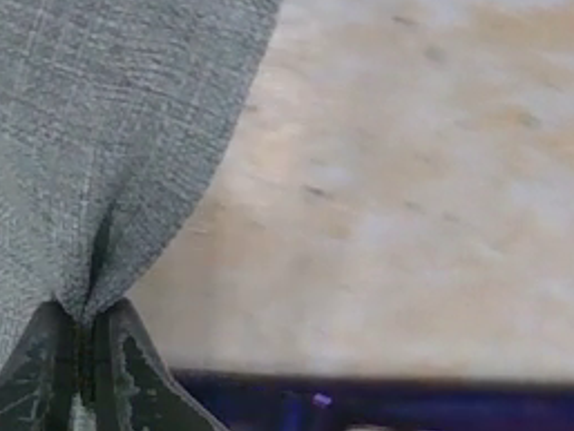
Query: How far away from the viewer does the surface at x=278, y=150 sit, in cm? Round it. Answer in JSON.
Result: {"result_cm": 23}
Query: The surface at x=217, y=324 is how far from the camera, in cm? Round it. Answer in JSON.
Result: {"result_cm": 24}
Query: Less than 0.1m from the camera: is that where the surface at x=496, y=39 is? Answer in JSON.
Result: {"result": false}
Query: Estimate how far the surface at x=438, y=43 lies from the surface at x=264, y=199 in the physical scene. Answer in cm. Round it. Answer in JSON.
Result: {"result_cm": 5}
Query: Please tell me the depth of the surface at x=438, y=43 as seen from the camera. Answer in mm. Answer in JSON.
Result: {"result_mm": 225}
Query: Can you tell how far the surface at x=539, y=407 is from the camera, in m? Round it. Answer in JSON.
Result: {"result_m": 0.27}
